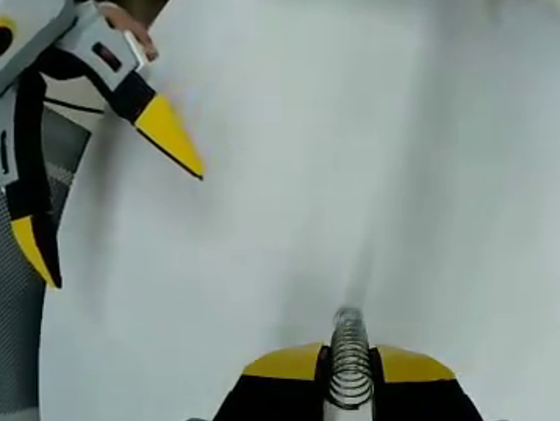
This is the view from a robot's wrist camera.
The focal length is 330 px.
Give the 3D distance separating the spot at (230, 194) and the spot at (78, 285). (in cm) No need to be exact. Say it as you would aloud. Fifteen centimetres.
Give the 3D distance separating the spot at (205, 246) and the spot at (268, 373). (in cm) No need to be exact. Say it as you would aloud. Fourteen centimetres.
Give the 3D distance separating the spot at (82, 46) and the spot at (548, 352). (in cm) No need to be exact. Say it as you would aloud. Thirty-six centimetres.
The spot at (268, 373) and the spot at (230, 194): which is further from the camera? The spot at (230, 194).
How far does the camera sit from the spot at (205, 246), in cm? No need to be exact. Say it as you would aloud. Twenty-two centimetres.
